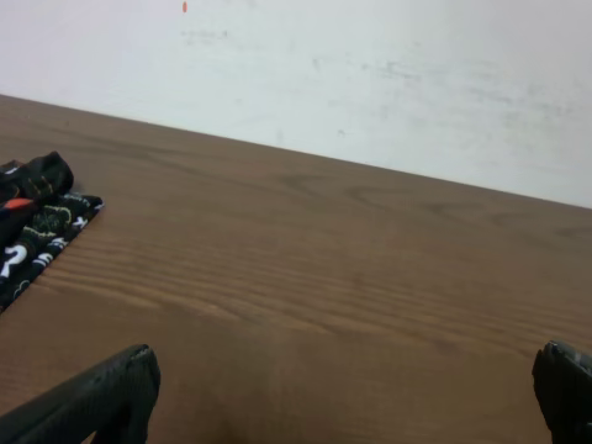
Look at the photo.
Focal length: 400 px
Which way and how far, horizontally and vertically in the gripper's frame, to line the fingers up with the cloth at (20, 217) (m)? Left by 0.28 meters, down by 0.07 meters
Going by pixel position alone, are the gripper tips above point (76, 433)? Yes
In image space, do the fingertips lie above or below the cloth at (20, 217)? Below
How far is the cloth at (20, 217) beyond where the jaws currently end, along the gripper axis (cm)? 23 centimeters
